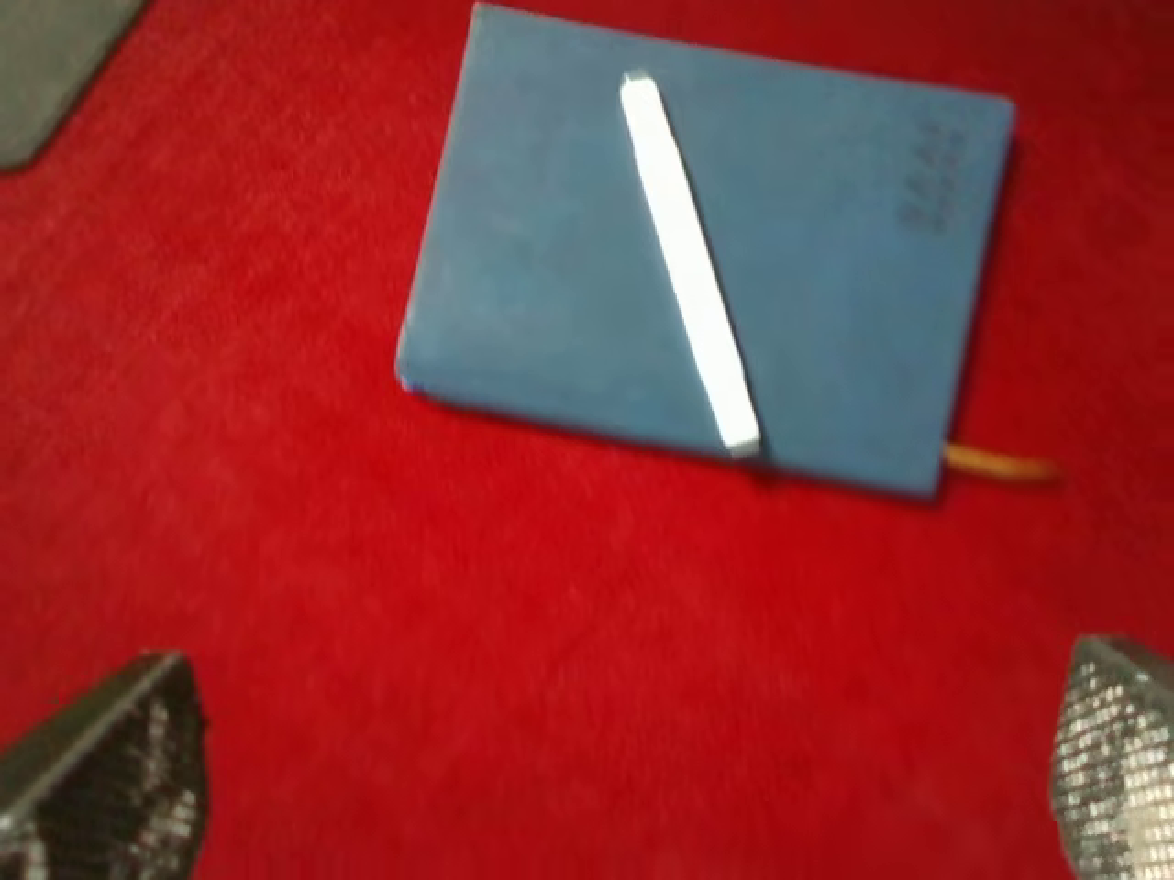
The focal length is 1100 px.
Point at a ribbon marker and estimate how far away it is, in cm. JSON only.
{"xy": [1000, 466], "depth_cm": 42.6}
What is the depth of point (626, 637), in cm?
43.0
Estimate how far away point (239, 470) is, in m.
0.447
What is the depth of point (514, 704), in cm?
43.0
